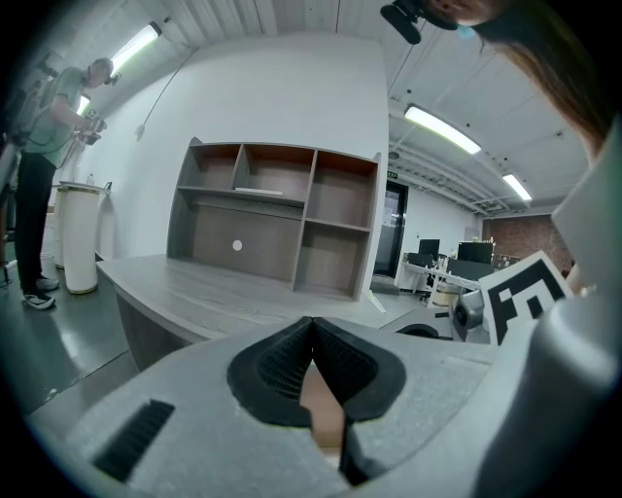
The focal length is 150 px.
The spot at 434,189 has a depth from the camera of 3.07 meters.
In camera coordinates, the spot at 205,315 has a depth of 0.27 meters.
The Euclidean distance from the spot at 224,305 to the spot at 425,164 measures 3.65 meters.
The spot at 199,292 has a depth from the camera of 0.35 meters.
